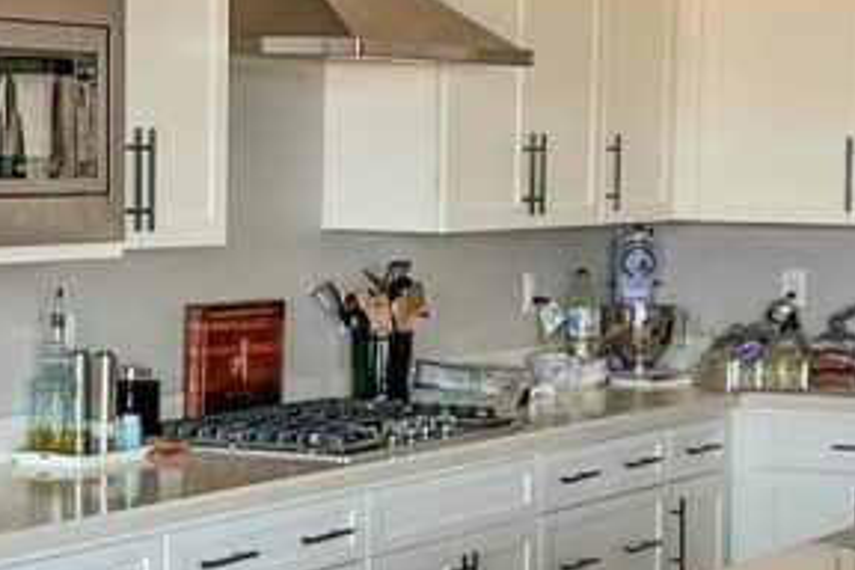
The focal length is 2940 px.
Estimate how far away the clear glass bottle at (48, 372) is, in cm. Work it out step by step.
Opposite edges: (54, 287), (53, 456)
Real size ≈ 34.3 cm
Size in pixels = √((54 - 53)² + (456 - 287)²) = 169 px
Depth = focal length · real size / size in pixels = 2940 · 34.3 / 169 = 596.7 cm
